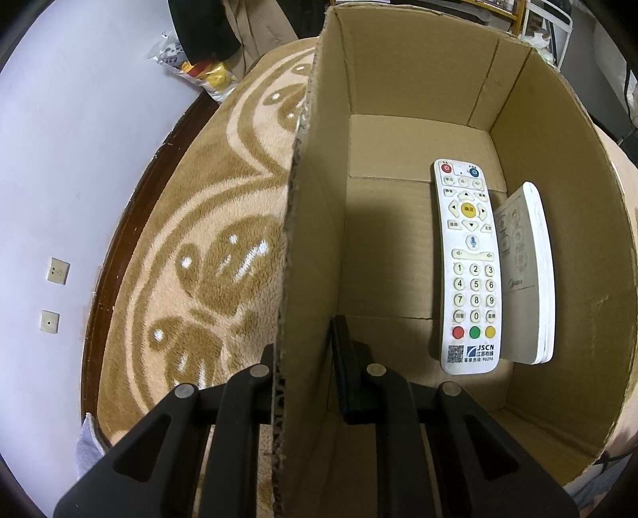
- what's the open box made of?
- looks like cardboard
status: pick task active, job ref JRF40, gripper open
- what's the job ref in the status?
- The job ref is JRF40.
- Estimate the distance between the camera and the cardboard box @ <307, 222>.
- approximately 7.1 cm
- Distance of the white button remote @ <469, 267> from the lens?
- approximately 13.0 cm
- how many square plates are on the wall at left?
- two
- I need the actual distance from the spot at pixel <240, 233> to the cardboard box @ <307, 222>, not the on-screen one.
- approximately 14.5 cm
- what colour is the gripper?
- black
